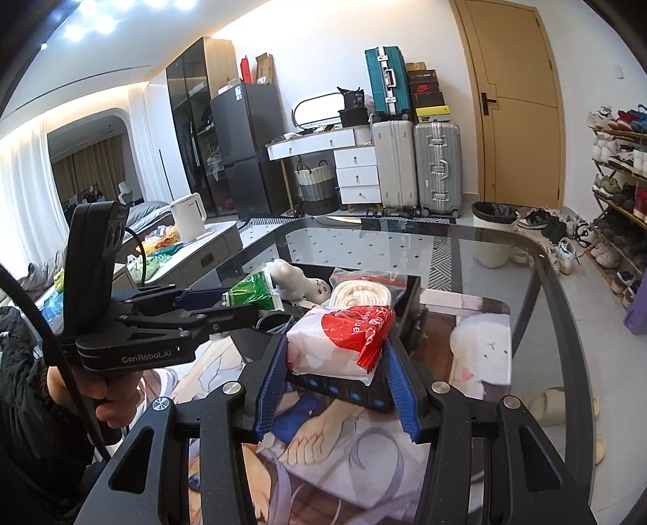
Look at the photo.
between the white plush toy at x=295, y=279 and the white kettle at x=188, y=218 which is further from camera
white kettle
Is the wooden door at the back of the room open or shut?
Shut
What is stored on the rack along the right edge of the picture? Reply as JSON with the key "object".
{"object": "shoes"}
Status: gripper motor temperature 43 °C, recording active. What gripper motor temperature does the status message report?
The reported gripper motor temperature is 43 °C.
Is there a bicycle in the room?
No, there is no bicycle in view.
